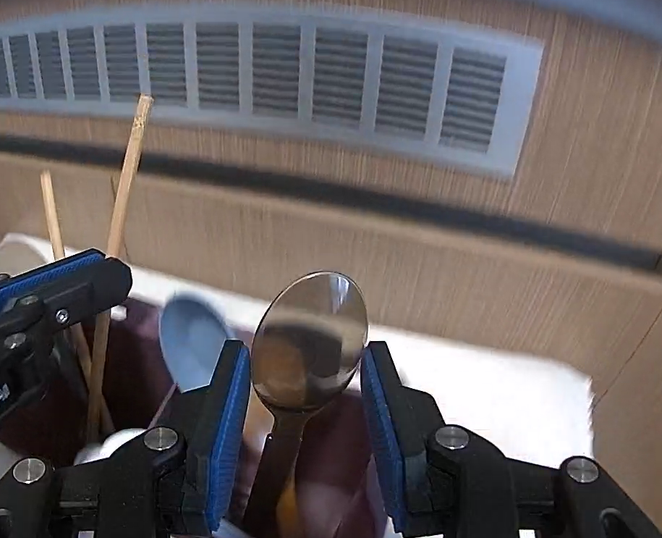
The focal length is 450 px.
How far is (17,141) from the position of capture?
33.3 cm

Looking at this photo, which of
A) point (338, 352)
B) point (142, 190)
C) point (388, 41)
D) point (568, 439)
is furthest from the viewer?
point (142, 190)

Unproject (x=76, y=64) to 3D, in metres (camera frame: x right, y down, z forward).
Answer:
(-0.183, -0.145, 0.259)

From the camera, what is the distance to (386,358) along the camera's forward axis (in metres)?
0.112

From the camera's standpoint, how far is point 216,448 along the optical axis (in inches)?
3.11

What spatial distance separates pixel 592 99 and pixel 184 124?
0.250 metres

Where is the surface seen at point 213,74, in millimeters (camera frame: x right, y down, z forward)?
(-71, -118, 246)

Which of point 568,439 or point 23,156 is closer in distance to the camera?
point 568,439

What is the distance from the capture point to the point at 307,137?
0.847 ft

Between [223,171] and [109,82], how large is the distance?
105 millimetres

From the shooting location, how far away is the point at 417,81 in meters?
0.222

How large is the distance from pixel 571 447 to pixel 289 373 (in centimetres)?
23.3

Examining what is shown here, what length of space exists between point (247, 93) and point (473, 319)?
8.56 inches

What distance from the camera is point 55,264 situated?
0.155 m

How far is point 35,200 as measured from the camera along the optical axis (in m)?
0.359

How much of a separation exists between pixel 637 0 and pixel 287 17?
0.193 meters

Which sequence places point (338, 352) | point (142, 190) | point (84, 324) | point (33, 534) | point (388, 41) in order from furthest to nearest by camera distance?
point (142, 190), point (388, 41), point (84, 324), point (338, 352), point (33, 534)

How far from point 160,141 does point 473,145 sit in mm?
205

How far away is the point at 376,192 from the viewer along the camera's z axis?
0.277 metres

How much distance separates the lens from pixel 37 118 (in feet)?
0.977

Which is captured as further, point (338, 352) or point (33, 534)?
point (338, 352)

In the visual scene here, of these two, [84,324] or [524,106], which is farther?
[524,106]

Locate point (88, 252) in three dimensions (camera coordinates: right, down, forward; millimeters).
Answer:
(-102, -6, 168)
